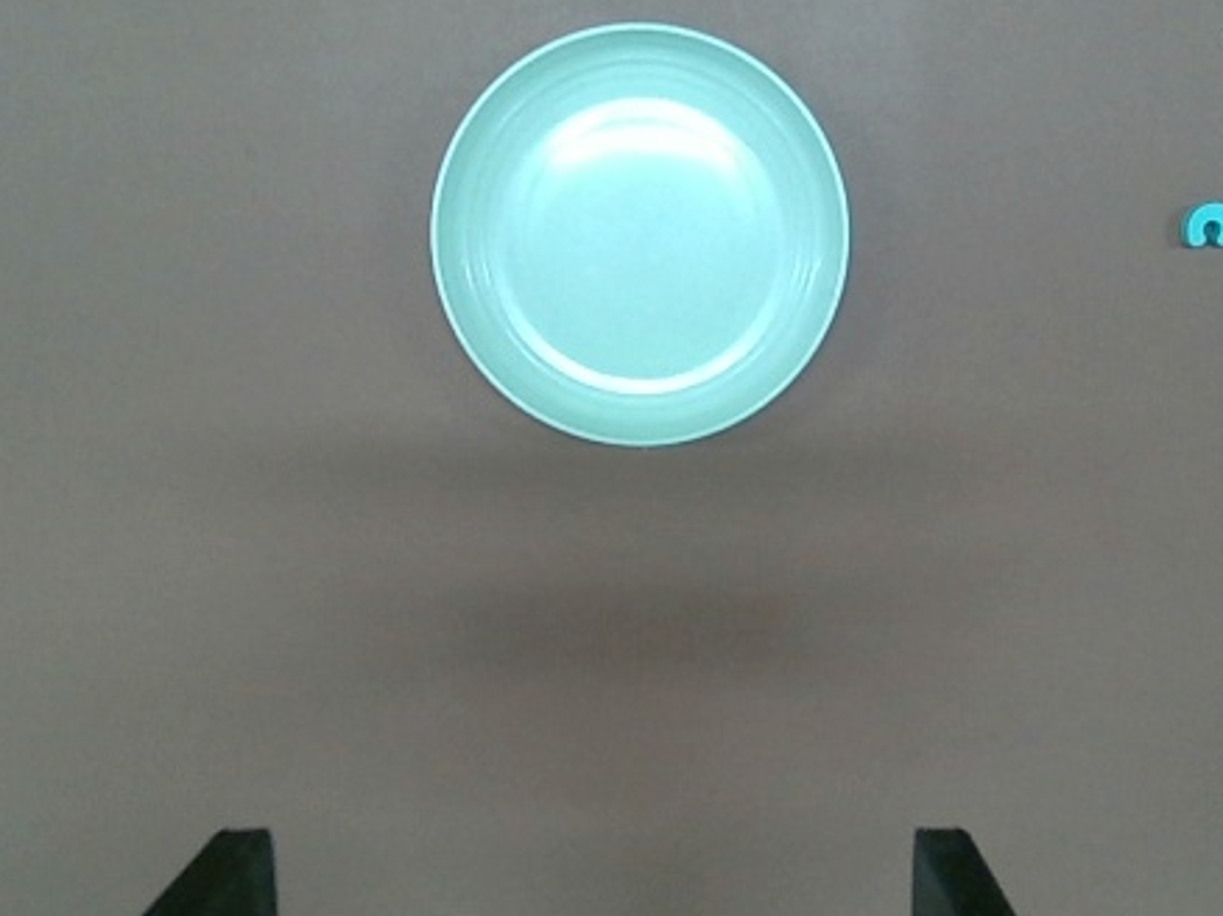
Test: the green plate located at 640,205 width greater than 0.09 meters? Yes.
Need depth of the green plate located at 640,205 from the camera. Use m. Its depth is about 0.529 meters.
